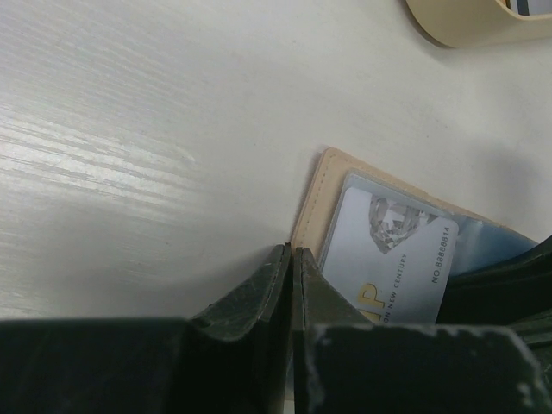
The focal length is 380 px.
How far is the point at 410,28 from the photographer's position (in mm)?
190

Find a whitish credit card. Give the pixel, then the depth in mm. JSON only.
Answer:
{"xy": [395, 259], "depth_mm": 162}

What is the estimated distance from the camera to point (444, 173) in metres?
0.199

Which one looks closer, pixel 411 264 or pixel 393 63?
pixel 411 264

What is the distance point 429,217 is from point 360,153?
4.4cm

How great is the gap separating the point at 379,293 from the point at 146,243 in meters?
0.097

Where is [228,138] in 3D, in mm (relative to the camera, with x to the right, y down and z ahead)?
(-17, -26, 145)

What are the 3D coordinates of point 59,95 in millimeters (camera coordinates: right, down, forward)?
(-66, -34, 121)

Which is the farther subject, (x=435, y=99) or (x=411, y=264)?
(x=435, y=99)

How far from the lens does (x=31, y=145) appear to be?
0.117 metres

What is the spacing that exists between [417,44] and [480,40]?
32 mm

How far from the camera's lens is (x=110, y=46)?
12.8 cm

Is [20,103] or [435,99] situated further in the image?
[435,99]

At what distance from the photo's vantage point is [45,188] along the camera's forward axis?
0.119 meters

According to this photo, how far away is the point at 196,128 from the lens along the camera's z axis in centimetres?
13.9

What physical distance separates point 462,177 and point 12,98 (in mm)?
205

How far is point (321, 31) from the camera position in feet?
0.541

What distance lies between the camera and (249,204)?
0.148 metres
